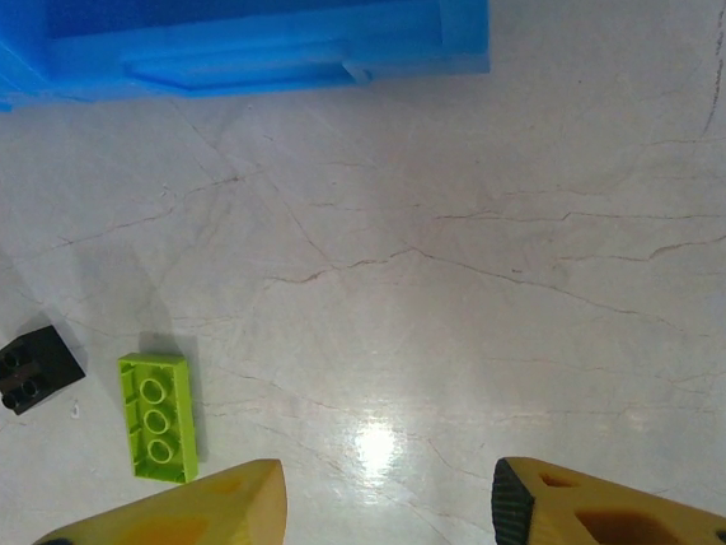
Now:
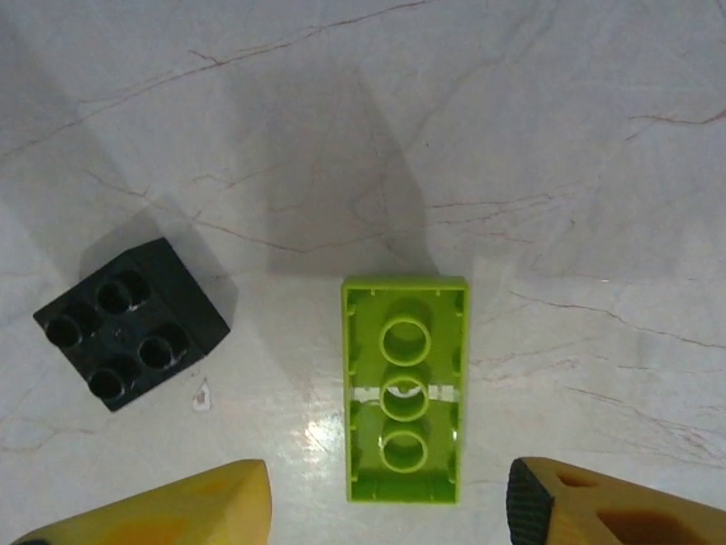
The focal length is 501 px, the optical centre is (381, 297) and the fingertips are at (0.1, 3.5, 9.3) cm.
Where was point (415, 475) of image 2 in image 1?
[168, 465]
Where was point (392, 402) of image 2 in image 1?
[150, 423]
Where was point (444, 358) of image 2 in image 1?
[171, 402]
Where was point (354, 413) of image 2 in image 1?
[134, 427]
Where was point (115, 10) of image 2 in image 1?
[26, 217]
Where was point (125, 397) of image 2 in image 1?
[19, 409]
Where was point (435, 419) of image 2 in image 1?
[172, 435]
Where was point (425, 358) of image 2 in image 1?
[162, 401]
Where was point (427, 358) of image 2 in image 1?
[164, 401]
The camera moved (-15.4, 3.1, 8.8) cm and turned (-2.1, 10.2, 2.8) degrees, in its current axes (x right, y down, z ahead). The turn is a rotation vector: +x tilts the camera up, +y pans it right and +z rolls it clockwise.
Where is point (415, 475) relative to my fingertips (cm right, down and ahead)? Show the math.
Match in image 1: (168, 465)
Lens distortion: small
With the camera's turn undone = (168, 465) rotated by (2.1, -10.2, -2.8) degrees = (66, 473)
Shift in x = 66 − 415 = -349 px
Pixels from centre = 66 − 381 = -315 px
Depth = (focal length × move right − pixels from centre × move ahead) / shift = (501 × (-15.4) − (-315) × 8.8) / (-349) = (-7715.4 − (-2772)) / (-349) = -4943.4 / (-349) = 14.2 cm
Right of the camera = (x − centre x) × depth / focal length = (415 − 381) × 14.2 / 501 = 1.0 cm
Down from the camera = (y − centre y) × depth / focal length = (475 − 297) × 14.2 / 501 = 5.0 cm
From the fingertips = (right, down, depth) − fingertips = (1.0, 5.0, 14.2) − (0.1, 3.5, 9.3) = (0.9, 1.5, 4.9) cm
If I closed now, would that point be between the fingertips? no
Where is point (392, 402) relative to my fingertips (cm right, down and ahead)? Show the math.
Match in image 1: (150, 423)
Lens distortion: small
With the camera's turn undone = (150, 423) rotated by (2.1, -10.2, -2.8) degrees = (41, 430)
Shift in x = 41 − 392 = -351 px
Pixels from centre = 41 − 381 = -340 px
Depth = (focal length × move right − pixels from centre × move ahead) / shift = (501 × (-15.4) − (-340) × 8.8) / (-351) = (-7715.4 − (-2992)) / (-351) = -4723.4 / (-351) = 13.5 cm
Right of the camera = (x − centre x) × depth / focal length = (392 − 381) × 13.5 / 501 = 0.3 cm
Down from the camera = (y − centre y) × depth / focal length = (402 − 297) × 13.5 / 501 = 2.8 cm
From the fingertips = (right, down, depth) − fingertips = (0.3, 2.8, 13.5) − (0.1, 3.5, 9.3) = (0.2, -0.7, 4.2) cm
If I closed now, would that point be between the fingertips? no
